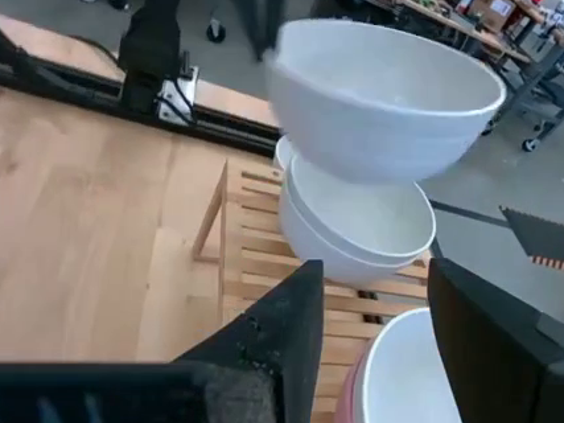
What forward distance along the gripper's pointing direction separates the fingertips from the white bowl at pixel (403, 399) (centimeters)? About 14.3 cm.
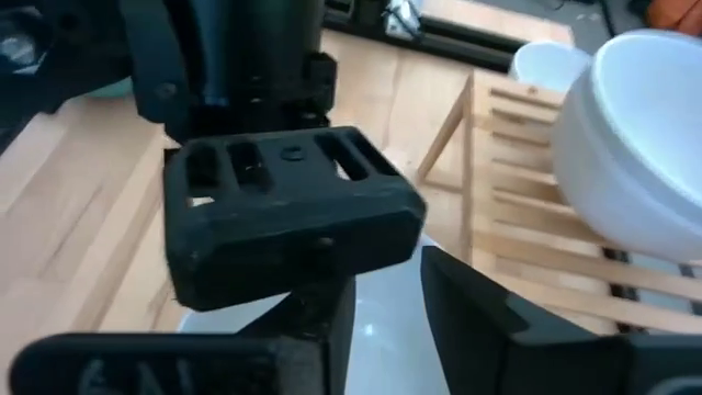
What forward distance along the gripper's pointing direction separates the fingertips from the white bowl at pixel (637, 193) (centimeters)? About 7.0 cm.
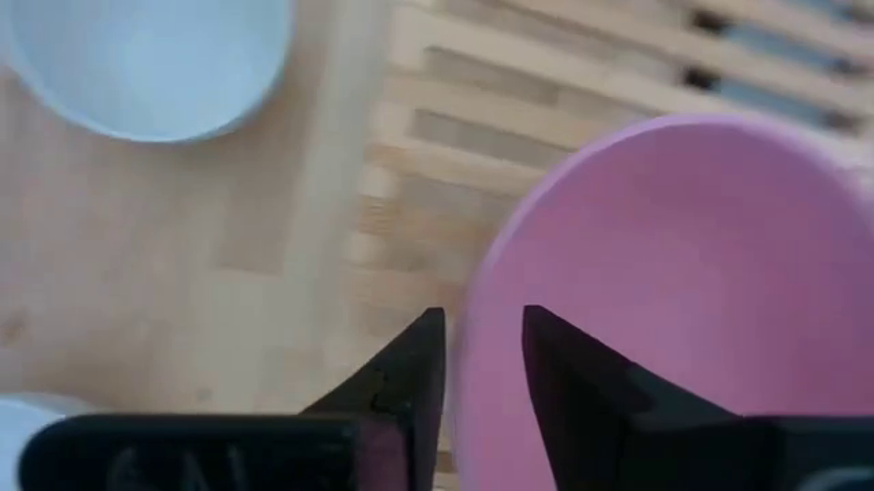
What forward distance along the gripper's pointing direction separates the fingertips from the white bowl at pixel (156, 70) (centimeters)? About 21.7 cm.
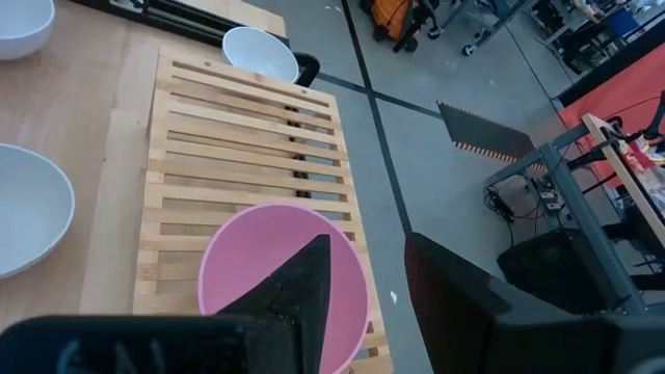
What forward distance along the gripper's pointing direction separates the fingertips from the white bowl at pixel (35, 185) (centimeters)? About 26.2 cm.
